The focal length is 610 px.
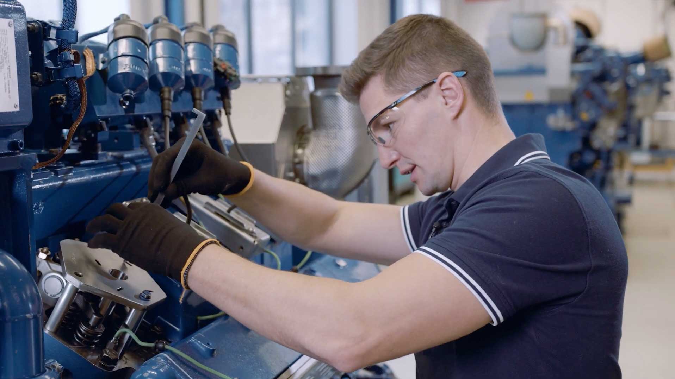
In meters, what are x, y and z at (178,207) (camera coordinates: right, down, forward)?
(-0.33, 0.04, 1.29)

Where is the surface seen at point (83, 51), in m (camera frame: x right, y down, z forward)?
(-0.46, -0.25, 1.11)

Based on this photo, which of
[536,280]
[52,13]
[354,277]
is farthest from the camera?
[52,13]

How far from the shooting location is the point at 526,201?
92 cm

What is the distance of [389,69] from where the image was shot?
113 centimetres

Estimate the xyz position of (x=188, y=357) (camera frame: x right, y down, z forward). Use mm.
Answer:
(-262, 295, 1079)

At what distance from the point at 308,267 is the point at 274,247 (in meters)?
0.18

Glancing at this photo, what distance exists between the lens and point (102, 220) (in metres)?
0.98

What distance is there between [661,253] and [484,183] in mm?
4279

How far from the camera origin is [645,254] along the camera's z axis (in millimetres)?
4664

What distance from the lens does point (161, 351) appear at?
1129mm

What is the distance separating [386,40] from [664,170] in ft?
28.8

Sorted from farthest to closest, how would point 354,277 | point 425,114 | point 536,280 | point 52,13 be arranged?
point 52,13 > point 354,277 > point 425,114 > point 536,280

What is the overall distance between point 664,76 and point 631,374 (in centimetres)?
472

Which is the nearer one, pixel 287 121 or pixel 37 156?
pixel 37 156

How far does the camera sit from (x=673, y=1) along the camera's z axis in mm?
8883

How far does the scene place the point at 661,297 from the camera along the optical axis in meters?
3.68

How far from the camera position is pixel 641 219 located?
5.96m

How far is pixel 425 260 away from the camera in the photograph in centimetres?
89

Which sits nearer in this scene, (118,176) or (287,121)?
(118,176)

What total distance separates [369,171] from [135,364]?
3.83 feet

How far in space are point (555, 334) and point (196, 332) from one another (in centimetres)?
66

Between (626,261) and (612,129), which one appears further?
(612,129)
